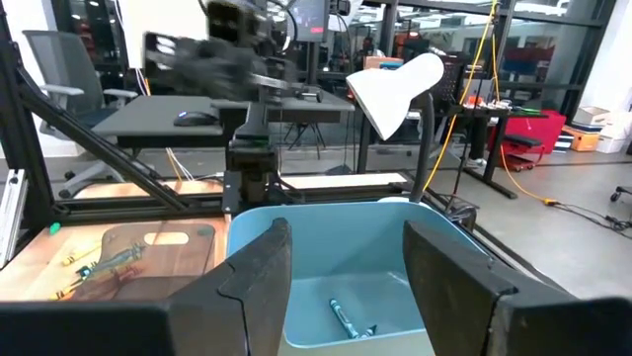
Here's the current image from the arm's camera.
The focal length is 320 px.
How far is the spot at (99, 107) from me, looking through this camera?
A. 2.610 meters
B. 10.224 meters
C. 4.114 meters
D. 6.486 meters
A
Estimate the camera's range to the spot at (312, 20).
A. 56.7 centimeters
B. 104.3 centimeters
B
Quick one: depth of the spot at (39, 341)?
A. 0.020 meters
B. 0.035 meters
B
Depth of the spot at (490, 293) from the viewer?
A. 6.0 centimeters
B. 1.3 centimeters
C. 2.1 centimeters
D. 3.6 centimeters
A
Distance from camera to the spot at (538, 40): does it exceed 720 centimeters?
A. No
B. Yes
A
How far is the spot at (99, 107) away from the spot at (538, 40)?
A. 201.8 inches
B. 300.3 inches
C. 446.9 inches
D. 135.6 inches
A
